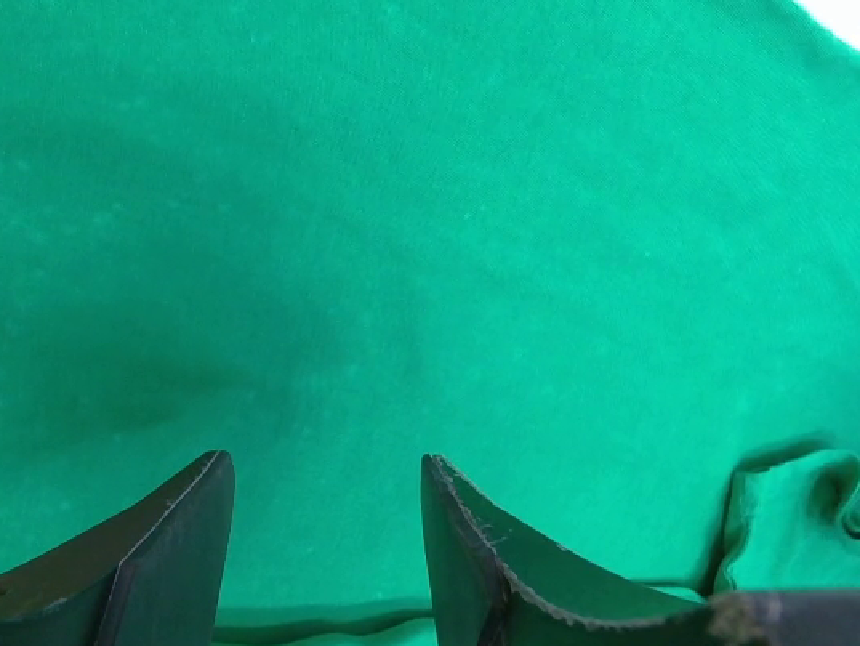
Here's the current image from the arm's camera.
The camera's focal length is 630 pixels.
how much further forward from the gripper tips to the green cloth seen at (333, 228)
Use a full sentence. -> The forward offset of the green cloth seen at (333, 228) from the gripper's fingertips along the gripper's axis is 59 millimeters.
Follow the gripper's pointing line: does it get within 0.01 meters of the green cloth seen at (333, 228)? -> Nope.
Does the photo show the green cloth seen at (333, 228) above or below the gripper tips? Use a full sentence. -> The green cloth seen at (333, 228) appears above the gripper tips in the photo.
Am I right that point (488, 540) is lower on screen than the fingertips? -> Yep.
